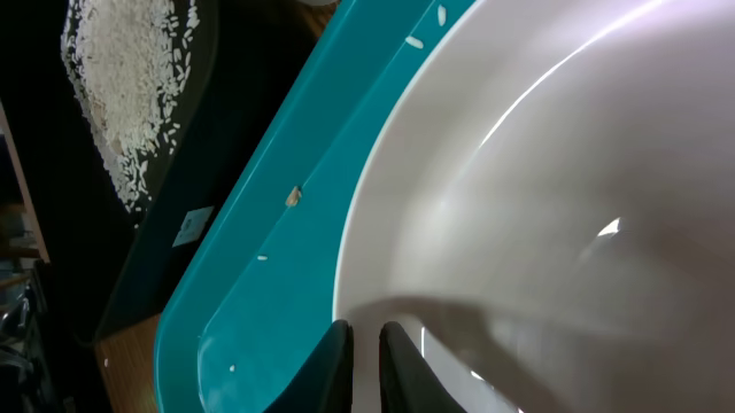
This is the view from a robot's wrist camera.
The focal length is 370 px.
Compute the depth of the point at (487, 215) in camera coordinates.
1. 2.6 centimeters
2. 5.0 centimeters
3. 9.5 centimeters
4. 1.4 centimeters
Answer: 3
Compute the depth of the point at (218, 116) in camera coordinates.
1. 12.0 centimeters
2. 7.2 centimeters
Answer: 1
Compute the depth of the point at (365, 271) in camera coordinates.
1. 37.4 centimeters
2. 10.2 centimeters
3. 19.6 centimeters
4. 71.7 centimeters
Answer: 2
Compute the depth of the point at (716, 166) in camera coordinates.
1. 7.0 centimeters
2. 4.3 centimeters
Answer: 1
